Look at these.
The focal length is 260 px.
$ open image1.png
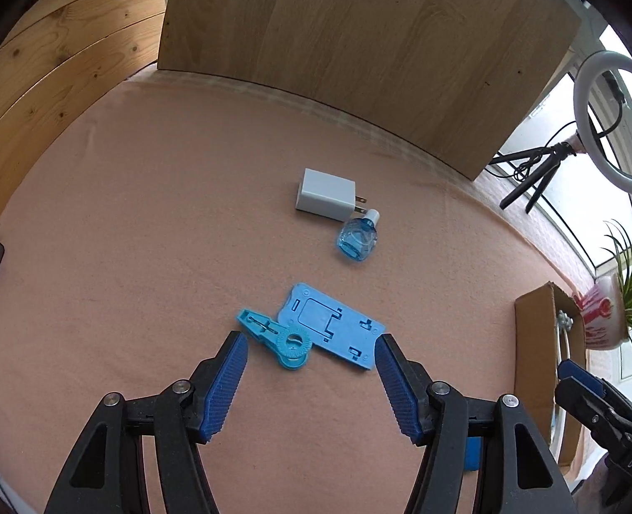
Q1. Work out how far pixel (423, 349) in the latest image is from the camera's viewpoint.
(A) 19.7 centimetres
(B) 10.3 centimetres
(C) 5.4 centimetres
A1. A

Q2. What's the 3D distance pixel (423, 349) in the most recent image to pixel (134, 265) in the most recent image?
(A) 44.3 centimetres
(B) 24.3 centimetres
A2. B

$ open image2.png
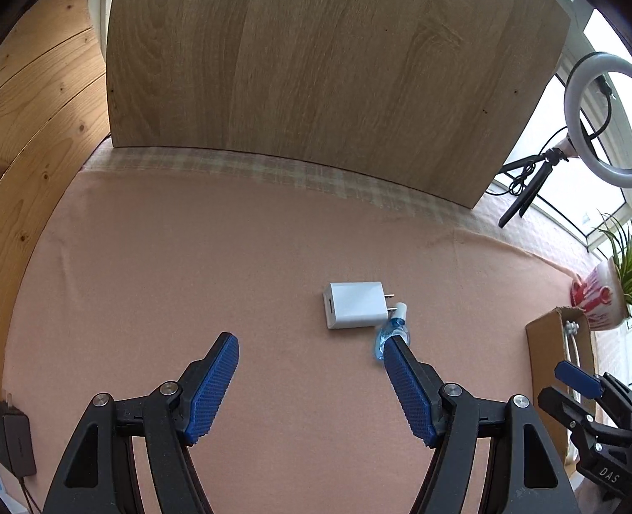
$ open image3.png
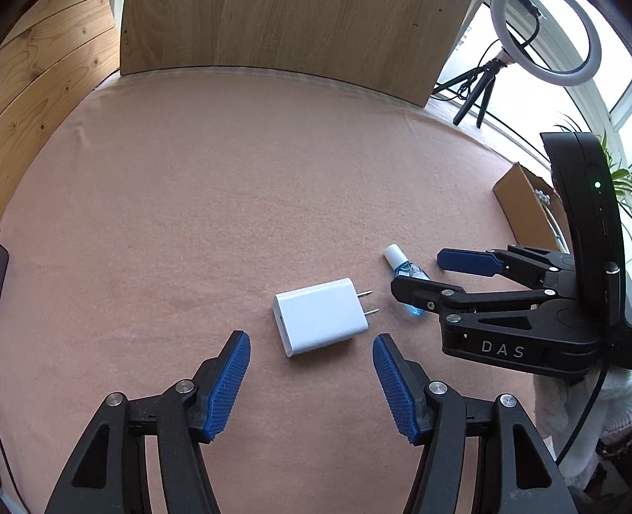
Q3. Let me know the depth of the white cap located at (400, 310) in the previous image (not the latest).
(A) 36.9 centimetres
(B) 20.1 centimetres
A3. B

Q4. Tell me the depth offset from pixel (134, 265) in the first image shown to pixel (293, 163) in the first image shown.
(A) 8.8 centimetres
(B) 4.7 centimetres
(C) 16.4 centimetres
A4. A

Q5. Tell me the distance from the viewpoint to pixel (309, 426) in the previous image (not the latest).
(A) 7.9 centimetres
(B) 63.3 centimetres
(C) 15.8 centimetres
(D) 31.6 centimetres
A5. C

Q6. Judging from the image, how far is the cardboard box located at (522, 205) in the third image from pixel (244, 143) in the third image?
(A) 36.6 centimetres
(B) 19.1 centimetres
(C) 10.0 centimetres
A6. A

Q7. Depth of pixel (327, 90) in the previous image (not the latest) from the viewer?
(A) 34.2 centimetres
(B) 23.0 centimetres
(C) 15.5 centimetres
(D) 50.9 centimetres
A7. B

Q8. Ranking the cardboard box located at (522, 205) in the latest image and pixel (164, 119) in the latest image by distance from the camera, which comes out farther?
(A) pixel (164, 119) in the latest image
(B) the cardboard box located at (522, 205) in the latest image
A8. B

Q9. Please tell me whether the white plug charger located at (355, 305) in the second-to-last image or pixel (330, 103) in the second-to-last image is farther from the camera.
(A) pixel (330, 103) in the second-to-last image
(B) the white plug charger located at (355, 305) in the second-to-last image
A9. A

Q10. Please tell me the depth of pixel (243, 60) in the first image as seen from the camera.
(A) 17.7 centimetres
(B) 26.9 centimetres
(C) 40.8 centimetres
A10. B

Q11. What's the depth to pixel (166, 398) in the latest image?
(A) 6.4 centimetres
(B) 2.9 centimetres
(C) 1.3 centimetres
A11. A

